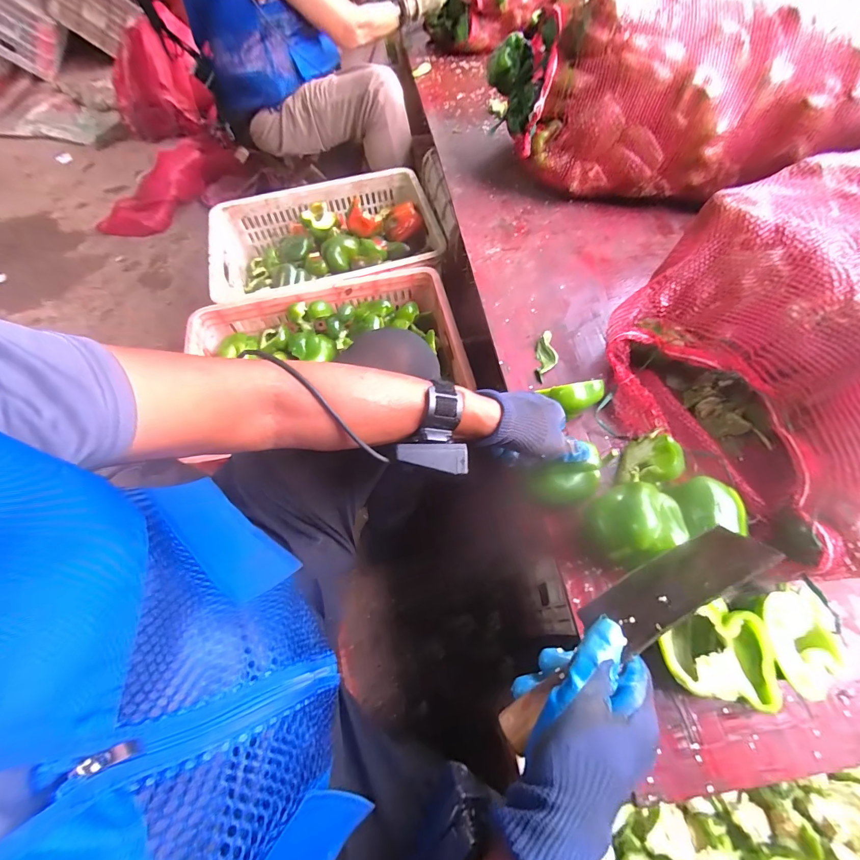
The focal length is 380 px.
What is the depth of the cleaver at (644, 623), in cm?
31.3
